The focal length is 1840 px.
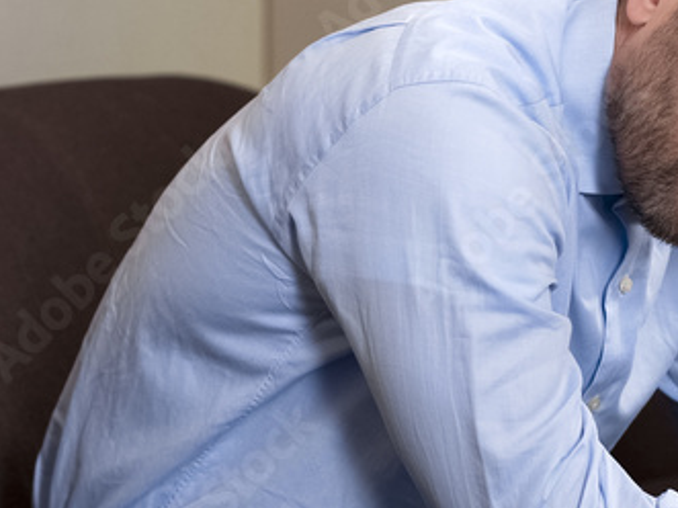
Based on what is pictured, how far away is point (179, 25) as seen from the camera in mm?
3270

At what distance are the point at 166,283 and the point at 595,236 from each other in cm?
34

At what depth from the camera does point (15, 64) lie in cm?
287

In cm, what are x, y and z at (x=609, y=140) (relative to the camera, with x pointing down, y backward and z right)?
(-9, -140, 21)

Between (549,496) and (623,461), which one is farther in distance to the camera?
(623,461)

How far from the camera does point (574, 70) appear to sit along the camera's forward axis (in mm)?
1400

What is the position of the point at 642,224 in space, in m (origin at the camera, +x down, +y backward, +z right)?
(-0.02, -1.40, 0.23)

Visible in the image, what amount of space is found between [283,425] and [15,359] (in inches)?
15.3

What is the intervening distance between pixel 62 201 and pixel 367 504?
602 mm

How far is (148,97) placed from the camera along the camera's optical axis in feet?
7.15

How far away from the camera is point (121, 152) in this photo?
2.01 meters

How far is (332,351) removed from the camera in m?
1.38

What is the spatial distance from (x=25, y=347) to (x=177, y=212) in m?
0.37

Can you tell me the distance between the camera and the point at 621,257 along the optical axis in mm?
1475

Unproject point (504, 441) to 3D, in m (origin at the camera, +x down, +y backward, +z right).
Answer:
(0.12, -1.20, 0.11)

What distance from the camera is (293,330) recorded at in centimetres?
137

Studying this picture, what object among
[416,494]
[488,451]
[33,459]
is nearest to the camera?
[488,451]

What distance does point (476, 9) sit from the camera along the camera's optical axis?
1395 mm

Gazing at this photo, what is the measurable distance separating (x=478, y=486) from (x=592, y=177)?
31cm

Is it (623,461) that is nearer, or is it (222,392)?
(222,392)

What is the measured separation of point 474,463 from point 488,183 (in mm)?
185

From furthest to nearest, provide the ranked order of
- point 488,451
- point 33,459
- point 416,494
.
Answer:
point 33,459
point 416,494
point 488,451

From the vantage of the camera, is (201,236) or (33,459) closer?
(201,236)
